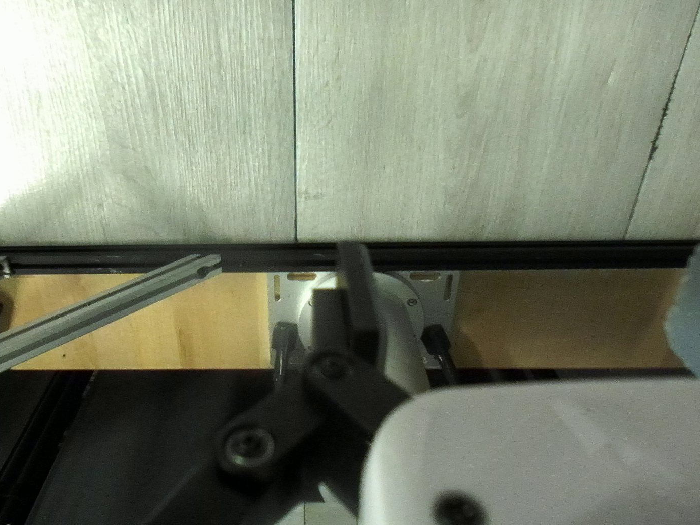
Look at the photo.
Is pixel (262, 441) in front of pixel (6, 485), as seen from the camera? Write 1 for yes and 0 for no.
1
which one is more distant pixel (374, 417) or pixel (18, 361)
pixel (18, 361)
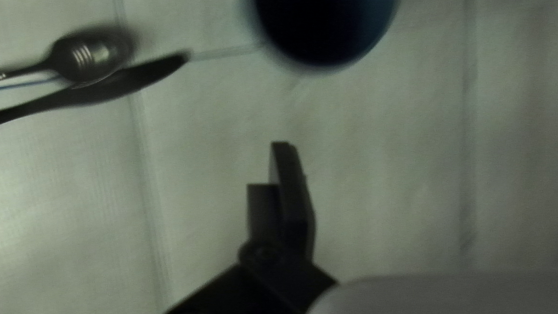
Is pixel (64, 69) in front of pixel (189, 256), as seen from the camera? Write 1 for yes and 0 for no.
1
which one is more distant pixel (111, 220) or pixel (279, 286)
pixel (111, 220)
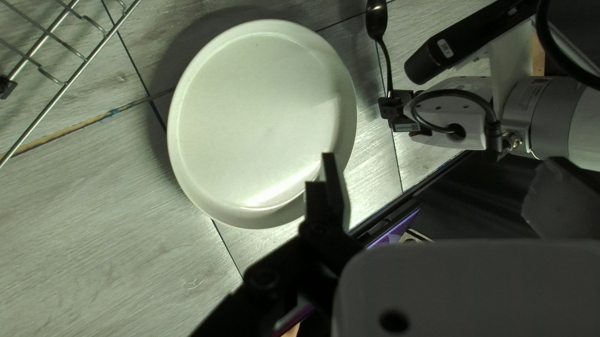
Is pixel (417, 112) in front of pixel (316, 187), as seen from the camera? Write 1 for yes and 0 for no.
0
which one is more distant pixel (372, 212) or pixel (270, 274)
pixel (372, 212)
